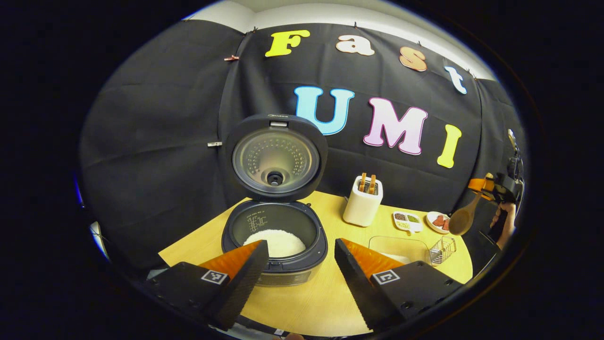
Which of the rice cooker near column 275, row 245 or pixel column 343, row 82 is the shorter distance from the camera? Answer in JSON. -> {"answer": "rice cooker near column 275, row 245"}
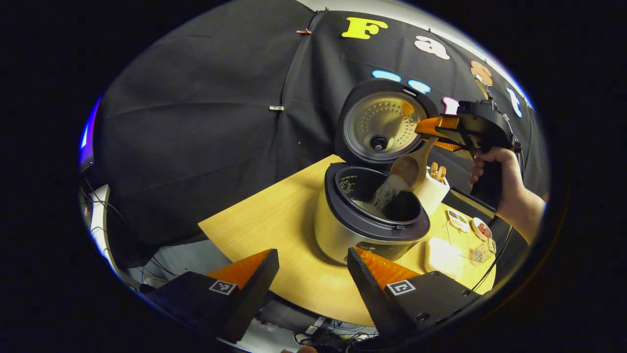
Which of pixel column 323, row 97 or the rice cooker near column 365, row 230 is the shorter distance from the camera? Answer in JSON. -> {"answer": "rice cooker near column 365, row 230"}
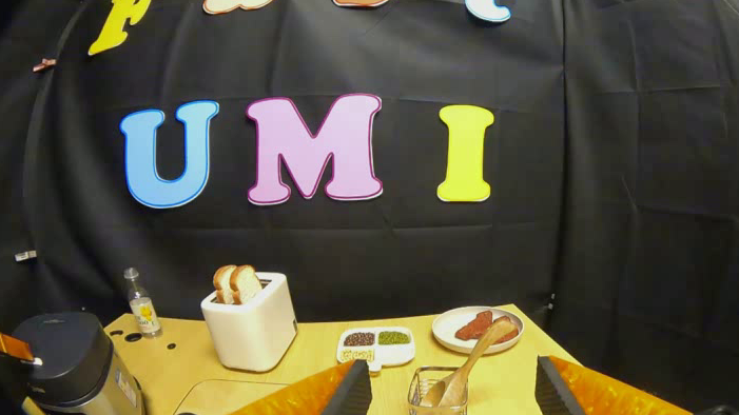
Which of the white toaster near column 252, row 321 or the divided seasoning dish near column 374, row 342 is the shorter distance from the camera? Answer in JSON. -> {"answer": "white toaster"}
